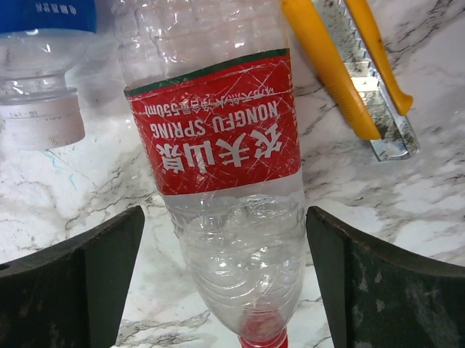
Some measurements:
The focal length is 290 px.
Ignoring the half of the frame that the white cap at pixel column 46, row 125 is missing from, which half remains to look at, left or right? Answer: left
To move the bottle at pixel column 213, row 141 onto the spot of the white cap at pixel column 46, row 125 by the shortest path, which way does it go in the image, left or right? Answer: left
